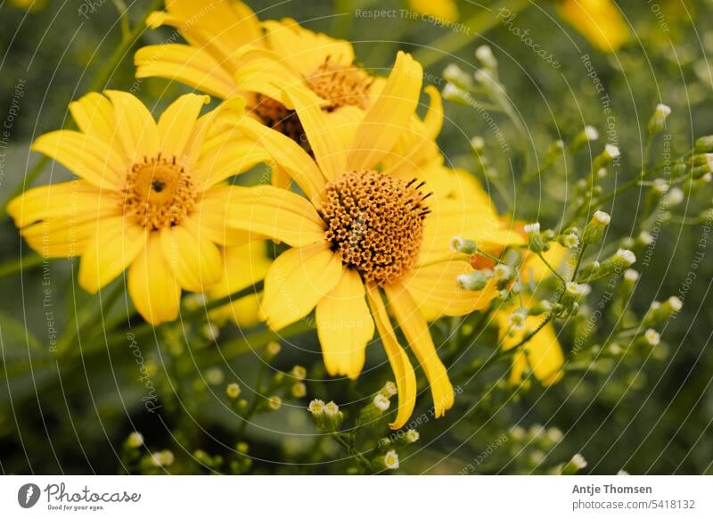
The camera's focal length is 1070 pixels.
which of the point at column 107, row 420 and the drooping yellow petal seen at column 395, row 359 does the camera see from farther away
the point at column 107, row 420
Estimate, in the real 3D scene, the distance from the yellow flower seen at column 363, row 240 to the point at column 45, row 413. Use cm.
9.3 cm
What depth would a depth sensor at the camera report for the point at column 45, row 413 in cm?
23.5 cm
